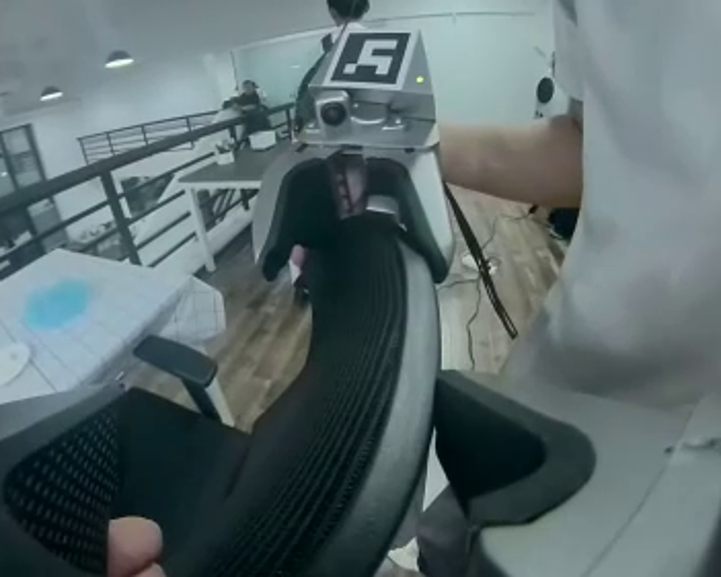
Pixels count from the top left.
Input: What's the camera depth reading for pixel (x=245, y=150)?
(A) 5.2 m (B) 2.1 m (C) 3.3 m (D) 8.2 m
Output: (B)
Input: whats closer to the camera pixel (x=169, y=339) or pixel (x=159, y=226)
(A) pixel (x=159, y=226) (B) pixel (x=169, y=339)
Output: (B)
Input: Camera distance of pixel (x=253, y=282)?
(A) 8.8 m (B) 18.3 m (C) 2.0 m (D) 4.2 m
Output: (C)
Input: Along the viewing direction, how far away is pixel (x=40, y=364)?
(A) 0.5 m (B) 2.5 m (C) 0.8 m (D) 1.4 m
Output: (A)
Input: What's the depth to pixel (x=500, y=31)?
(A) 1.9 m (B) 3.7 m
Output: (B)
